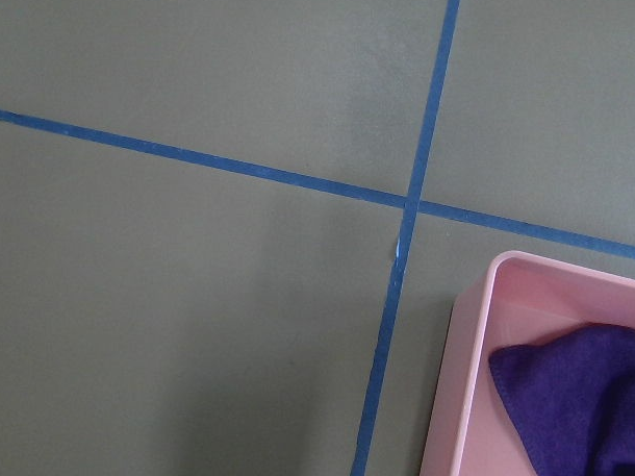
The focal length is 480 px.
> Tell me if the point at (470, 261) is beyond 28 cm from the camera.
yes
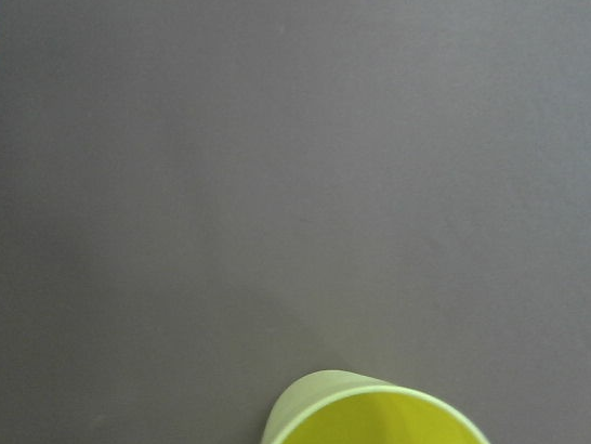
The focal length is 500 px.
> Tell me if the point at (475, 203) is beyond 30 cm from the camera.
no
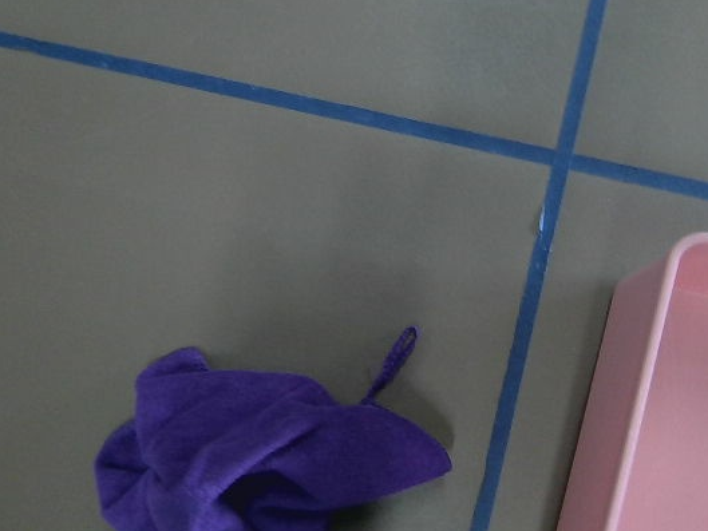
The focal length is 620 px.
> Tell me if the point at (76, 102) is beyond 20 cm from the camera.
yes
